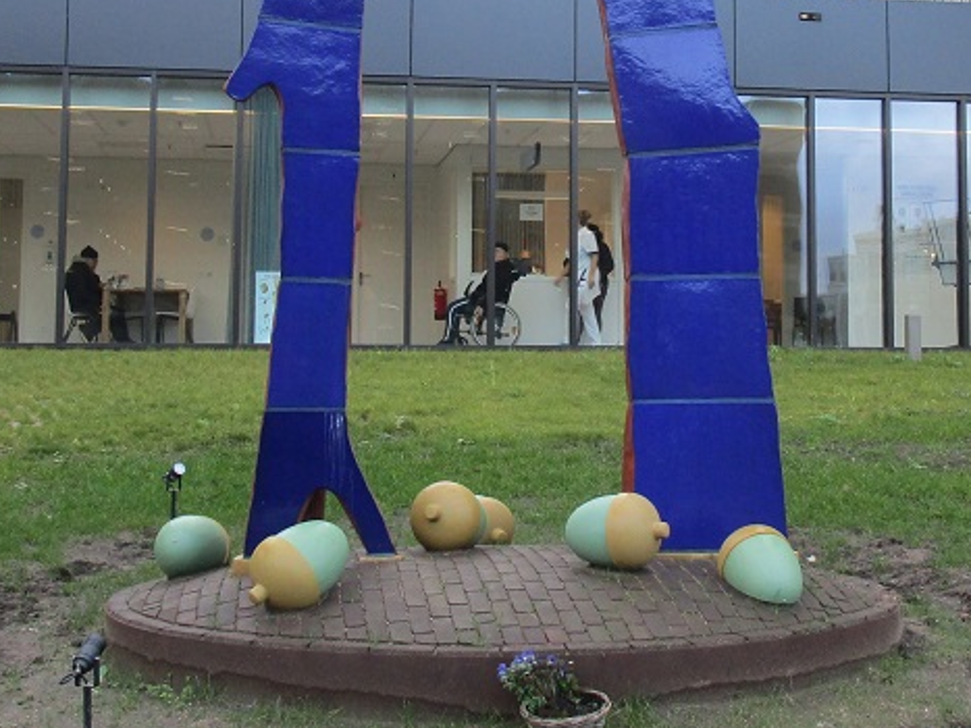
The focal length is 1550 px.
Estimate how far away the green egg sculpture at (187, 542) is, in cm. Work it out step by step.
Opposite edges: (153, 546), (231, 546)
Physical size ≈ 34.0 cm
Size in pixels = 231 - 153 = 78 px
Depth = focal length × physical size / size in pixels = 1550 × 34.0 / 78 = 675.6 cm
